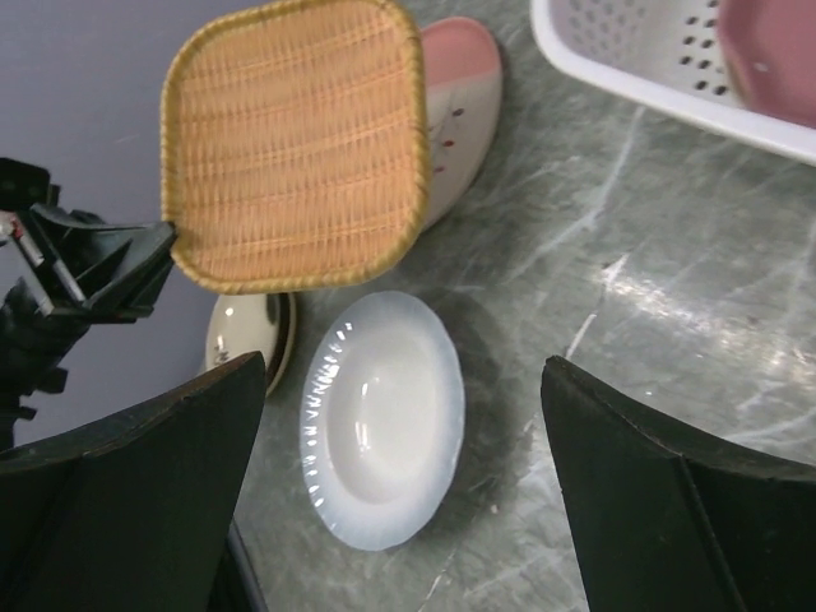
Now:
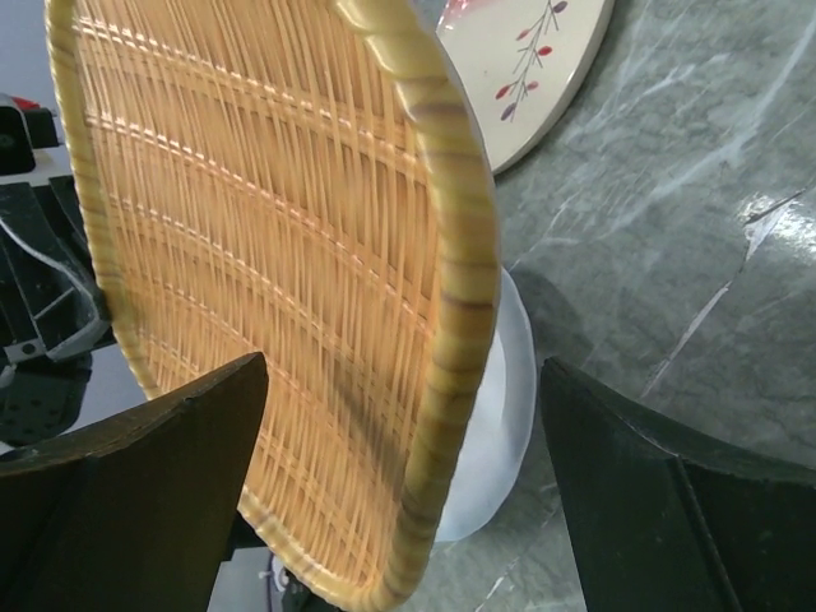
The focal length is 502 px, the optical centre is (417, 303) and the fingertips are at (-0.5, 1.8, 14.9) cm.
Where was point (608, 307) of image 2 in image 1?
[513, 336]
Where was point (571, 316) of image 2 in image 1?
[483, 346]
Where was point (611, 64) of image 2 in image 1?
[500, 157]
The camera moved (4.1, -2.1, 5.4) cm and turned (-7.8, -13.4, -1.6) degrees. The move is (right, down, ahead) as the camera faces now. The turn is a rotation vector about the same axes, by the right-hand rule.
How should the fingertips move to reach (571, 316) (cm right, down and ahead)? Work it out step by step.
In image 1: (483, 346)
Lens distortion: small
With the camera's turn undone = (483, 346) rotated by (7.8, 13.4, 1.6) degrees = (608, 281)
Parallax in x = 608 - 571 = 37 px
Pixels from centre = 608 - 417 = 191 px
Depth = (focal length * move right - pixels from centre * move ahead) / parallax = (502 * 4.1 - 191 * 5.4) / 37 = (2058.2 - 1031.4) / 37 = 1026.8 / 37 = 27.8 cm
Right of the camera = (x - centre x) * depth / focal length = (571 - 417) * 27.8 / 502 = 8.5 cm
Down from the camera = (y - centre y) * depth / focal length = (316 - 303) * 27.8 / 502 = 0.7 cm
Offset = (right, down, depth) - fingertips = (8.5, 0.7, 27.8) - (-0.5, 1.8, 14.9) = (9.0, -1.1, 12.9) cm
Is that point where the fingertips would close? no
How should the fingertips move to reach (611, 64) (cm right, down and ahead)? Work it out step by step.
In image 1: (500, 157)
Lens distortion: small
With the camera's turn undone = (500, 157) rotated by (7.8, 13.4, 1.6) degrees = (642, 69)
Parallax in x = 642 - 611 = 31 px
Pixels from centre = 642 - 417 = 225 px
Depth = (focal length * move right - pixels from centre * move ahead) / parallax = (502 * 4.1 - 225 * 5.4) / 31 = (2058.2 - 1215) / 31 = 843.2 / 31 = 27.2 cm
Right of the camera: about 10.6 cm
Down from the camera: about -13.1 cm
Offset = (right, down, depth) - fingertips = (10.6, -13.1, 27.2) - (-0.5, 1.8, 14.9) = (11.1, -14.9, 12.3) cm
Is that point where the fingertips would close? no
